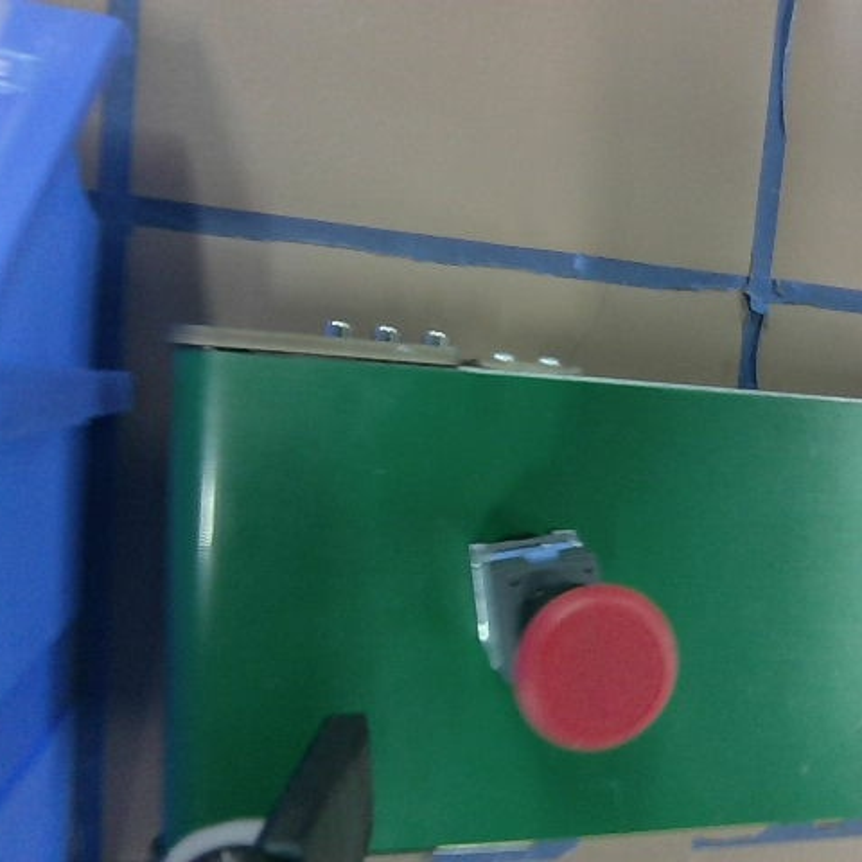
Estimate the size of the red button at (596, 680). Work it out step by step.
Actual span ≈ 4.1 cm
Opposite edges: (596, 586), (596, 749)
Apparent span = 749 - 586 = 163 px
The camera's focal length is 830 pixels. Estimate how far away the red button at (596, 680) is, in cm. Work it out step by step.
Distance from the camera = focal length * actual span / apparent span = 830 * 4.1 / 163 = 20.9 cm
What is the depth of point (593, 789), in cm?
26.5
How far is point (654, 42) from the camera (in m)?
0.332
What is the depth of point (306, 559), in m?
0.237
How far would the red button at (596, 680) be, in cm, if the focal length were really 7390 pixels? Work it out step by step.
Distance from the camera = focal length * actual span / apparent span = 7390 * 4.1 / 163 = 185.9 cm
